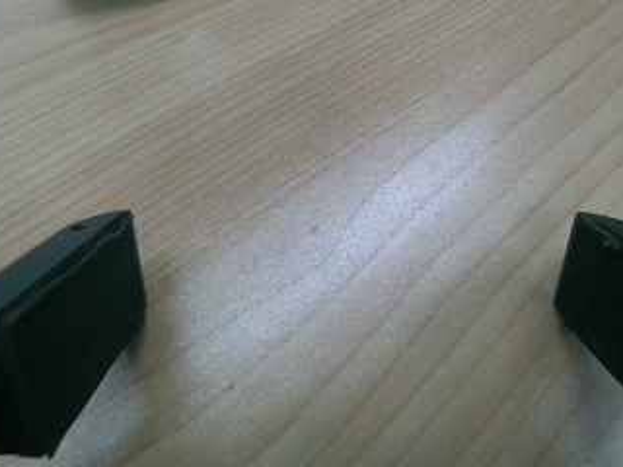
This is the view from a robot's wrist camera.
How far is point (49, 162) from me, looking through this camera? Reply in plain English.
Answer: Maybe 110 mm.
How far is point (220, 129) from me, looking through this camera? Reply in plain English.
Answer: Maybe 114 mm.
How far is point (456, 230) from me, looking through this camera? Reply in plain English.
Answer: Maybe 102 mm.
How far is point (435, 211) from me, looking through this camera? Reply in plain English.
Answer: Maybe 104 mm.
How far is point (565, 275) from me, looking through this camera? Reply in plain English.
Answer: Maybe 81 mm.
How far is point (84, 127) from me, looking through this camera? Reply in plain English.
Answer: Maybe 114 mm.
